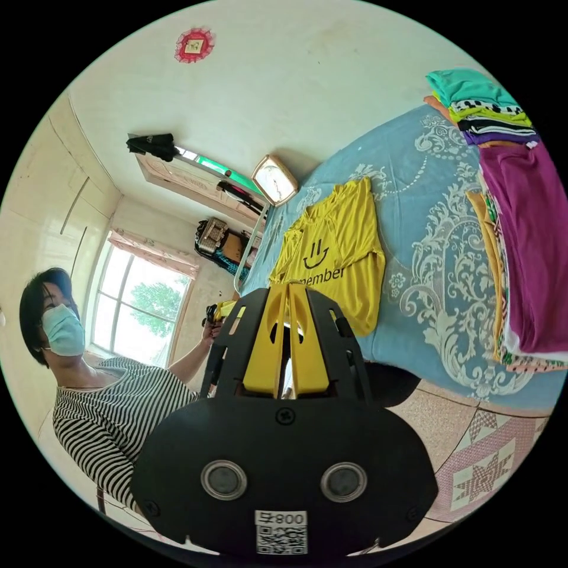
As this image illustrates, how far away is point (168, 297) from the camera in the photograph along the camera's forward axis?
321.8 centimetres

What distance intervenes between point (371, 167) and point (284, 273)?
0.68m

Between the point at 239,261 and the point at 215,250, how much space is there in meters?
0.50

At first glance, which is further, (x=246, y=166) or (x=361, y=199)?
(x=246, y=166)

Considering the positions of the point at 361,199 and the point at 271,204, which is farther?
the point at 271,204

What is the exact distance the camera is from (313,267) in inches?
27.49

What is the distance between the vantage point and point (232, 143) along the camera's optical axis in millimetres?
1032

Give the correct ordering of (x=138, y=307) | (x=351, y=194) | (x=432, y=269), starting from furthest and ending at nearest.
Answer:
1. (x=138, y=307)
2. (x=351, y=194)
3. (x=432, y=269)

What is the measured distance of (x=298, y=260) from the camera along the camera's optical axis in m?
0.82

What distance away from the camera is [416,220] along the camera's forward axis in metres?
0.35

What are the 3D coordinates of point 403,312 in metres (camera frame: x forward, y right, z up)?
(0.323, 0.269, -0.058)

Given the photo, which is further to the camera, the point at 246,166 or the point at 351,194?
the point at 246,166

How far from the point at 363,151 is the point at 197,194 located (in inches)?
98.07

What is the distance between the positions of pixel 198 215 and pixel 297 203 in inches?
98.77

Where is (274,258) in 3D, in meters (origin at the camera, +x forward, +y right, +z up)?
(1.142, -0.080, 0.204)

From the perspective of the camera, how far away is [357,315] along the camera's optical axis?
420mm

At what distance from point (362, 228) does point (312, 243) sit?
28.8 centimetres

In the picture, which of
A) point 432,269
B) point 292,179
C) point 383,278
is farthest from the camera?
point 292,179

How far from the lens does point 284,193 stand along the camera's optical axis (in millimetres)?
1327

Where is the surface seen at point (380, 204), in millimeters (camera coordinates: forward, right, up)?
(490, 334, 295)

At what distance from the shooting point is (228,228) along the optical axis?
290.1 cm

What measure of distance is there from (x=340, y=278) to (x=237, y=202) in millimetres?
2133

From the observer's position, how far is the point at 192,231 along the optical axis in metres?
3.20
